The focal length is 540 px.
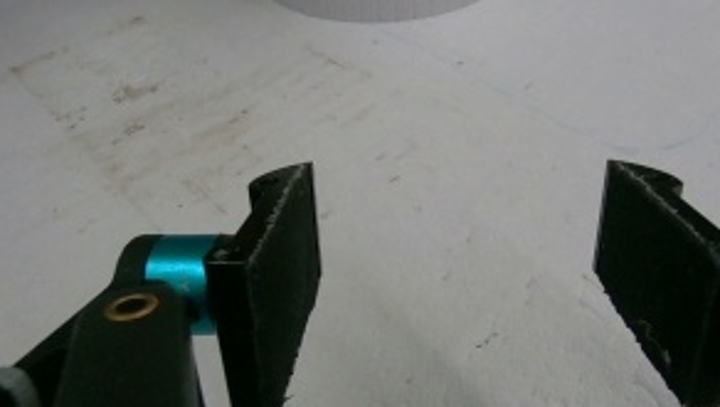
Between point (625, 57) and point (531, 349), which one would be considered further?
point (625, 57)

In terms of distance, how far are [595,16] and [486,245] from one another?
0.585 ft

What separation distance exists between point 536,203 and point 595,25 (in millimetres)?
140

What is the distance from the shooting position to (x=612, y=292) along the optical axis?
0.336ft

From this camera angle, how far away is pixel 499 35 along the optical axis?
0.938ft

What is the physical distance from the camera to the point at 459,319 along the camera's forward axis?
171 millimetres

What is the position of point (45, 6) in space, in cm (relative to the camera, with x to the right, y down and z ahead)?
(-19.3, -12.1, 35.8)

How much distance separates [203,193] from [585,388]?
0.16 meters

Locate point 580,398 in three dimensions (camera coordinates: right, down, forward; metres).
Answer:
(0.064, 0.057, 0.147)

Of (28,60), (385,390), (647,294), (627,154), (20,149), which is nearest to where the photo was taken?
(647,294)

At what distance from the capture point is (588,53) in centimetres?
26.7

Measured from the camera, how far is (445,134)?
9.24 inches

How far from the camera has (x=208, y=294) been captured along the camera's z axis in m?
0.08

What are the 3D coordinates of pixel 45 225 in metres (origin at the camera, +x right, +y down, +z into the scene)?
(-0.122, 0.009, 0.223)

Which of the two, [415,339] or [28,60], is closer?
[415,339]

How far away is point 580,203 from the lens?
0.20m

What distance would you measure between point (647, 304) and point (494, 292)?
3.50 inches

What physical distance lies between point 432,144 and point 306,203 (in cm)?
13.1

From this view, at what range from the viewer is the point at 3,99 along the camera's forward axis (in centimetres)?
28.9

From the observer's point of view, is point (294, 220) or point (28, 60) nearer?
point (294, 220)

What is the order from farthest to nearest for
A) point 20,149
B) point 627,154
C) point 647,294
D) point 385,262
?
point 20,149 → point 627,154 → point 385,262 → point 647,294

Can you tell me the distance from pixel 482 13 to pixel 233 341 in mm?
273

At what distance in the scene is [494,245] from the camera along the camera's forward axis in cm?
18.9
